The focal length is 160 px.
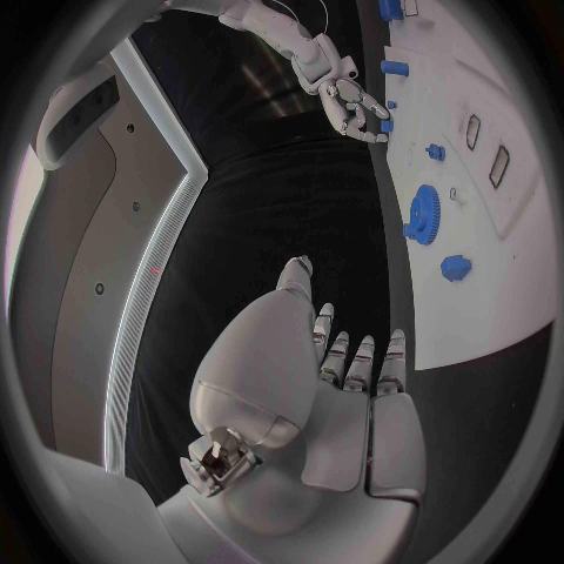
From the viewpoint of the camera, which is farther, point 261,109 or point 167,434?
point 261,109

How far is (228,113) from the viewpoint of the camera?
106.8 cm

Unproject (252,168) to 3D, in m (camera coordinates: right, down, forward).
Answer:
(-0.288, -0.813, 1.251)

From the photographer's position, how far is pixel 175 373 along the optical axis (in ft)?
2.48

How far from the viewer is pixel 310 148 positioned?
1045 mm

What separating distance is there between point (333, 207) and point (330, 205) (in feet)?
0.07

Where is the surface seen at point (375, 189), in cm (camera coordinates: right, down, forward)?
(46.4, -38.7, 68.8)

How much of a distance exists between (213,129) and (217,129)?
0.06 meters

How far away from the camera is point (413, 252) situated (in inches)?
7.65

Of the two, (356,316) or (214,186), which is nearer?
(356,316)

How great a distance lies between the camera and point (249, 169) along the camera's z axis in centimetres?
126.3

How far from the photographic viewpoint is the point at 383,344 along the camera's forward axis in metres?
0.44

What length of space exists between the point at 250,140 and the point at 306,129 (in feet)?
1.79

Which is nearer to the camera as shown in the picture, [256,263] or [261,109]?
[256,263]

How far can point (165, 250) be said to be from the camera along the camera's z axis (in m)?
1.27

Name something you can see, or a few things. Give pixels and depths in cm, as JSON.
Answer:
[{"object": "gear", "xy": [422, 214], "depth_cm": 13.5}]

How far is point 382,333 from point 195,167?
2096 mm

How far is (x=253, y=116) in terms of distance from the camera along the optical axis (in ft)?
3.50
